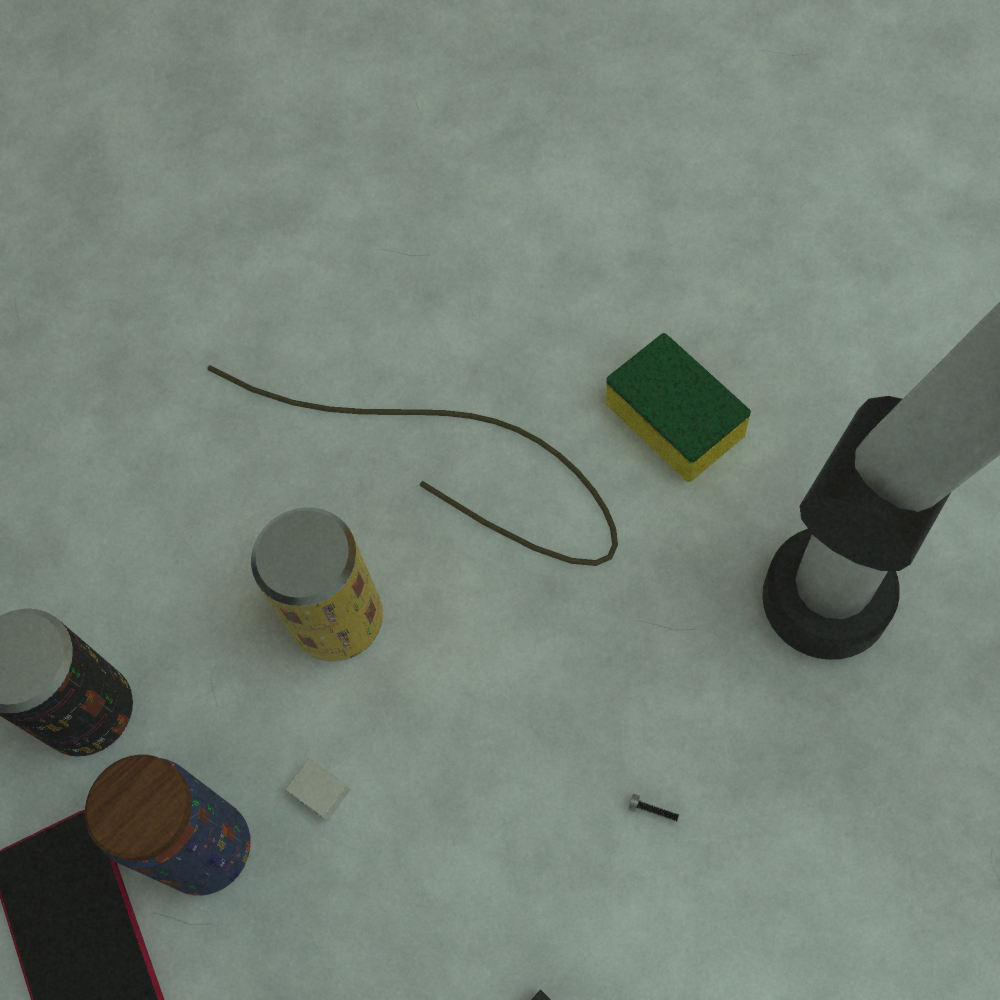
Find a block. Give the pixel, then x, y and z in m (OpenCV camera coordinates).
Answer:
[318,789], at (-0.119, 0.190, 0.828)

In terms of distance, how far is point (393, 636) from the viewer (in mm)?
885

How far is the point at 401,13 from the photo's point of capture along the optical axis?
1127 mm

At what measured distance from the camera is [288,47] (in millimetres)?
1119

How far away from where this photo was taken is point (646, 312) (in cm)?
98.2

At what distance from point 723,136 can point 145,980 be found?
0.77 metres

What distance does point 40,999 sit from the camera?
2.596ft

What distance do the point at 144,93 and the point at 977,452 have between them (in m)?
0.82

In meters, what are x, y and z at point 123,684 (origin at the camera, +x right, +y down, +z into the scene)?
(-0.256, 0.126, 0.860)

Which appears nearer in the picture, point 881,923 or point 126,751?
point 881,923

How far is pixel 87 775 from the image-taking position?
857 millimetres

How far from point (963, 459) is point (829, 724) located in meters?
0.30

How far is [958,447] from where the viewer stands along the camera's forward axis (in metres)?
0.59

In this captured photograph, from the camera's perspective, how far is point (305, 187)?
3.455ft

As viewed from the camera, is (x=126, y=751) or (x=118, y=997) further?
(x=126, y=751)

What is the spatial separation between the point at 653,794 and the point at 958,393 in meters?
0.37

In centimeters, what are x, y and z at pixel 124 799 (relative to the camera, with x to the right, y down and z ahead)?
(-20.8, 16.6, 70.1)
